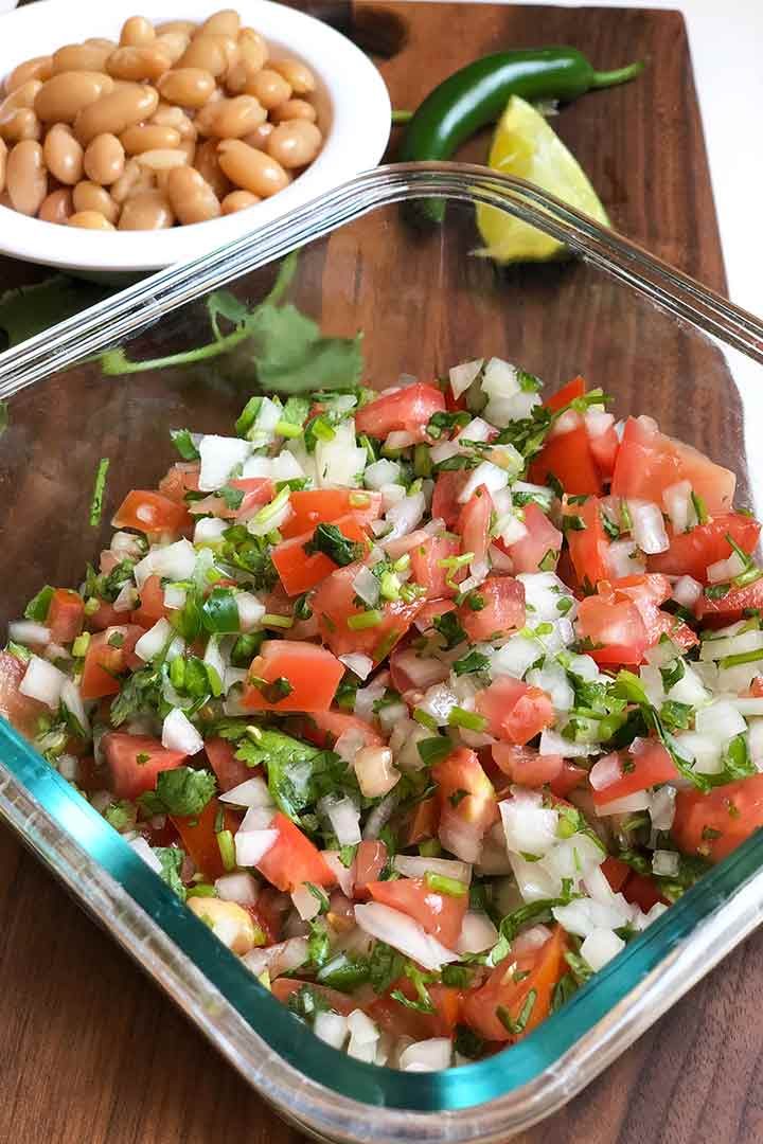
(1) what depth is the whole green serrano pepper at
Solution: 20.9 inches
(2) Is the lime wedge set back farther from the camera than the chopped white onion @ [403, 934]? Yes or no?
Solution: Yes
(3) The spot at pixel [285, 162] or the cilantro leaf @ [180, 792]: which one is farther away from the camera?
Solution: The spot at pixel [285, 162]
